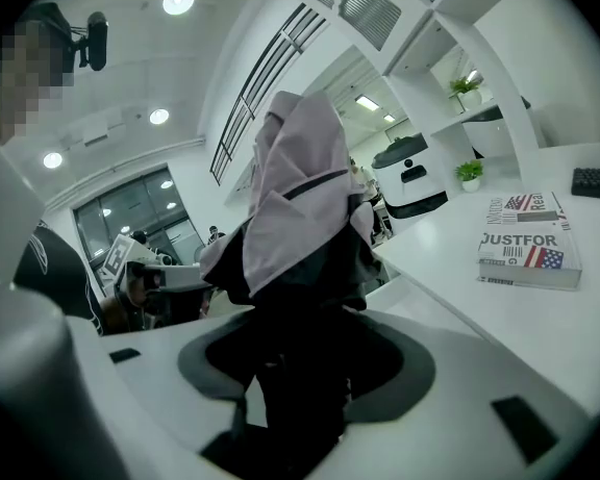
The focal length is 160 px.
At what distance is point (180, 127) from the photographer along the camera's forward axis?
3355 millimetres

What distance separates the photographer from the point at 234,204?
5077 millimetres

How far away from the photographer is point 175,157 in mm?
3877

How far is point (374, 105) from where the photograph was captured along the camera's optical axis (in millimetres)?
2595

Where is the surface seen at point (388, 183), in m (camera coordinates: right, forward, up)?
(0.611, 0.962, 0.388)

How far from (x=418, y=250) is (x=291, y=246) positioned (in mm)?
386

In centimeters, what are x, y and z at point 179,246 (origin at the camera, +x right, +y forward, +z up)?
(-368.1, 417.3, -22.5)

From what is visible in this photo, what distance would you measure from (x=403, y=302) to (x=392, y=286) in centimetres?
7.0

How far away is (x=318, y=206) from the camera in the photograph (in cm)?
8.0

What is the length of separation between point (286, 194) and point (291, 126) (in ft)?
0.135

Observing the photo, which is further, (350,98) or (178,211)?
(178,211)

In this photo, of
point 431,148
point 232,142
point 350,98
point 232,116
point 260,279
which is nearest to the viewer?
point 260,279

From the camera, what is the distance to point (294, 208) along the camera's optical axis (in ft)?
0.255

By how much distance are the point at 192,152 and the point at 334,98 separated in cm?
460.3

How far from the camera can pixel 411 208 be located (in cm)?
90.5

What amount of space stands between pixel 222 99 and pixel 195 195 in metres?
2.880

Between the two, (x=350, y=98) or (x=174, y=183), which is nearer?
(x=350, y=98)

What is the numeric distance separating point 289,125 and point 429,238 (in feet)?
1.410

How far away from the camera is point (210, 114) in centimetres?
334.1

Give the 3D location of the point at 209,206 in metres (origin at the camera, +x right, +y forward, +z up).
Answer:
(-2.897, 4.603, 1.044)

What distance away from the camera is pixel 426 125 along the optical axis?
0.347 m

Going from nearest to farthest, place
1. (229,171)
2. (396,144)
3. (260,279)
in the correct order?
(260,279)
(396,144)
(229,171)
